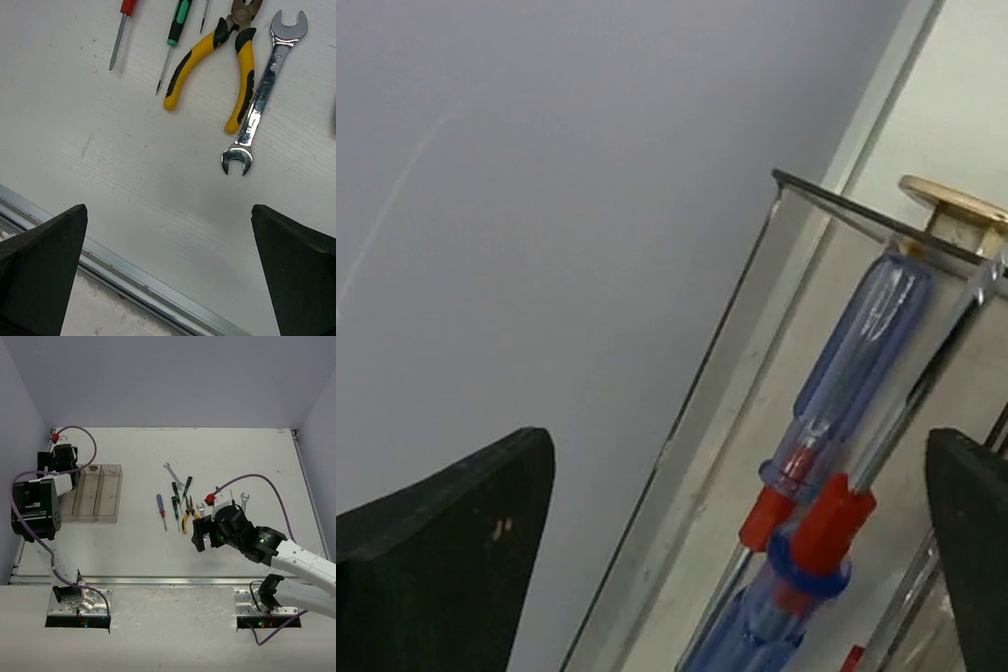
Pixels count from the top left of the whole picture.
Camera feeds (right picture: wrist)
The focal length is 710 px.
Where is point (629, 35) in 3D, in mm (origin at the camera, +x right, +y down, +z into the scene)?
(-11, -85, 208)

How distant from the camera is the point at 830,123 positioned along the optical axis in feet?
0.854

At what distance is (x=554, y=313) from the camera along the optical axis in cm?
23.6

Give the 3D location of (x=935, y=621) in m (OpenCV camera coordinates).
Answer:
(0.073, 0.079, 0.186)

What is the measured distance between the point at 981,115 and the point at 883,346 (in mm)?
76

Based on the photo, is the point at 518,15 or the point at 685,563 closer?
the point at 518,15

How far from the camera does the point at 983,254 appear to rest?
0.165 metres

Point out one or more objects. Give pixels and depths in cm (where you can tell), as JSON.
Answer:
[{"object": "side wall", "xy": [453, 159], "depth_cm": 19.6}, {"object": "blue screwdrivers", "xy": [816, 511]}]

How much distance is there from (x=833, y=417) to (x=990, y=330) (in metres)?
0.052

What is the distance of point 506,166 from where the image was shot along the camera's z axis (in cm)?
20.5

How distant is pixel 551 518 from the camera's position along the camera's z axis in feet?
0.913

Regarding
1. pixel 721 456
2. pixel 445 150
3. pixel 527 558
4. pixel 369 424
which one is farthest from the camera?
pixel 721 456

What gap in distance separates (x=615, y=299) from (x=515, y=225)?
0.047m

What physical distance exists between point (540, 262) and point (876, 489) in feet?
0.403

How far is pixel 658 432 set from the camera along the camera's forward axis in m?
0.285

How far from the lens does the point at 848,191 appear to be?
0.778ft

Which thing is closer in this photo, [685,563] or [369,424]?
[369,424]

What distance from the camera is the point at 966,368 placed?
0.192 meters
